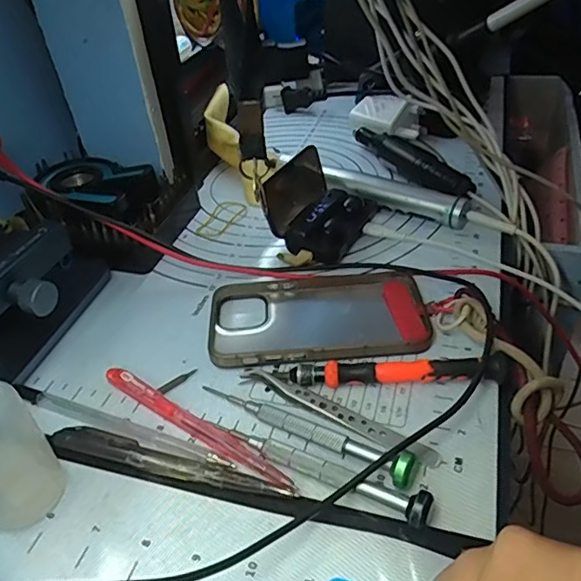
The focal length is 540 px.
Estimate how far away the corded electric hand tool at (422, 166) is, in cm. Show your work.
Edge pixels: (355, 131), (474, 193)
True size parallel to the image plane ≈ 11.9 cm
Apparent size = √((474 − 355)² + (193 − 131)²) = 134 px
Depth = focal length × true size ÷ apparent size = 540 × 11.9 ÷ 134 = 48.0 cm
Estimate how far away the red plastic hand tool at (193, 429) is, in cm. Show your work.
Edge pixels: (105, 371), (294, 486)
True size parallel to the image plane ≈ 11.6 cm
Apparent size = √((294 − 105)² + (486 − 371)²) = 221 px
Depth = focal length × true size ÷ apparent size = 540 × 11.6 ÷ 221 = 28.3 cm
